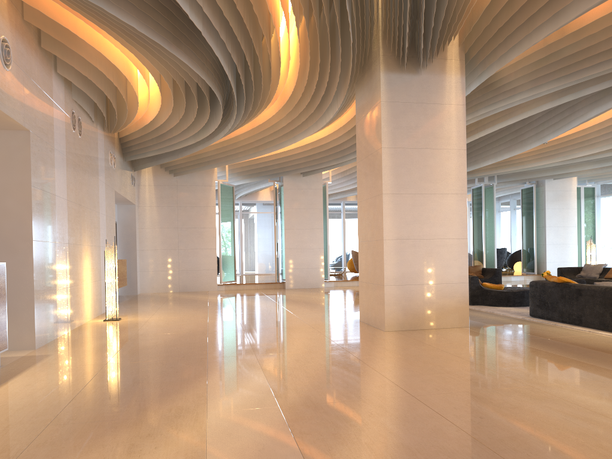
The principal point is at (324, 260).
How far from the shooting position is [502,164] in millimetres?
16140

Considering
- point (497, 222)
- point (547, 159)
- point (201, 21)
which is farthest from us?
point (497, 222)

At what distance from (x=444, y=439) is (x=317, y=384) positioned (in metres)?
1.53

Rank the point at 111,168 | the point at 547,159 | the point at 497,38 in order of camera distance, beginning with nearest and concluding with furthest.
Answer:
the point at 497,38 < the point at 111,168 < the point at 547,159

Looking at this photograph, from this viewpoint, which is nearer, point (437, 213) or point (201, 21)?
point (201, 21)

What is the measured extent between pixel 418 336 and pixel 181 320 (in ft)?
13.7

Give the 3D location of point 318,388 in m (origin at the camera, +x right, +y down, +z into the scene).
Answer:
(-0.04, 1.02, 4.22)

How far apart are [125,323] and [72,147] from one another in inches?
114

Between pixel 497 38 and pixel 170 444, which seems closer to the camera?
pixel 170 444

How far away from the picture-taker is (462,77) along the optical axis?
7.43 metres

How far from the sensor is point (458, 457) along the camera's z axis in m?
2.76

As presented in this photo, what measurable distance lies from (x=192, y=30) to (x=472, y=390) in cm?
531

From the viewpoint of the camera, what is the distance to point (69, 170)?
8016 mm

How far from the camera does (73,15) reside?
21.9 ft

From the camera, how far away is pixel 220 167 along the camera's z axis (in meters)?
17.3

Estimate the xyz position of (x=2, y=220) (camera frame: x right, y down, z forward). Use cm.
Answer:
(-378, -47, 623)

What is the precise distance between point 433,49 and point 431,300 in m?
3.39

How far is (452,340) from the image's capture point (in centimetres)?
640

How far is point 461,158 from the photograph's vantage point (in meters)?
7.43

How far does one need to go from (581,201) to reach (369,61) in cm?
1463

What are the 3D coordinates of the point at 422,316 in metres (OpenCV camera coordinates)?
(1.35, 0.78, 7.33)

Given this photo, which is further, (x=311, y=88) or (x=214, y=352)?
(x=311, y=88)

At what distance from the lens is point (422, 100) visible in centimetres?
731
